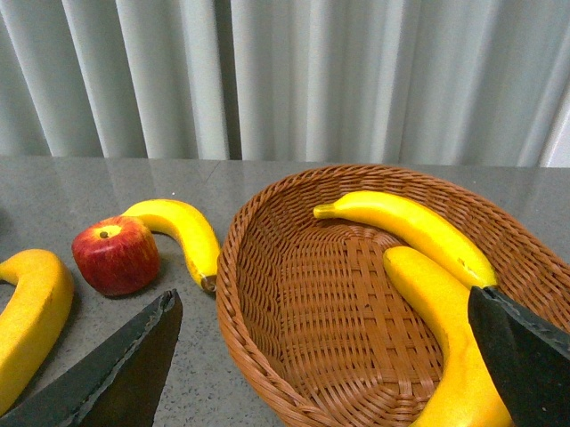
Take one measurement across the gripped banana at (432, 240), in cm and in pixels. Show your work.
Physical span ~ 16.4 cm
Edges: (340, 197), (492, 268)
Span in the image = sqrt((492 - 340)**2 + (268 - 197)**2) = 168 px
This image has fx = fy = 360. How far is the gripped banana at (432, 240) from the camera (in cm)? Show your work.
Distance = focal length * physical span / span in the image = 360 * 16.4 / 168 = 35.1 cm
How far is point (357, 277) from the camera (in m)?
0.33
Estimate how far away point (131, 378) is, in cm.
7.2
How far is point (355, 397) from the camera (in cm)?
22.8
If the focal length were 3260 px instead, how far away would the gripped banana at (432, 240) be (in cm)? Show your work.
Distance = focal length * physical span / span in the image = 3260 * 16.4 / 168 = 318.2 cm
